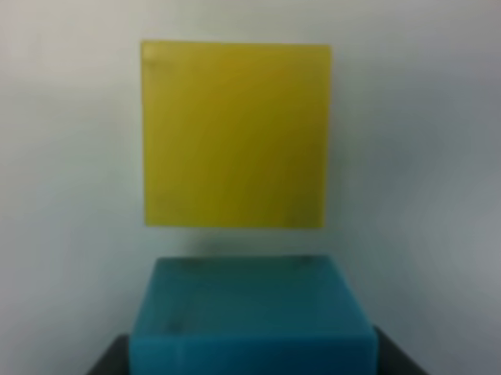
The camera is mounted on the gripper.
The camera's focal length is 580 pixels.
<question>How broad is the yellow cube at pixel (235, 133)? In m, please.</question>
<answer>Just about 0.040 m.</answer>
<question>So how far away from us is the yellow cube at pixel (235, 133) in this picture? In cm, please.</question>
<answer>12.5 cm, roughly.</answer>
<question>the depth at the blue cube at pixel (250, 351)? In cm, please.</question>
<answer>Roughly 10.8 cm.</answer>
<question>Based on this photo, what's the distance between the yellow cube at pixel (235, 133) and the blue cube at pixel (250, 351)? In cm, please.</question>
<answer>About 4.6 cm.</answer>
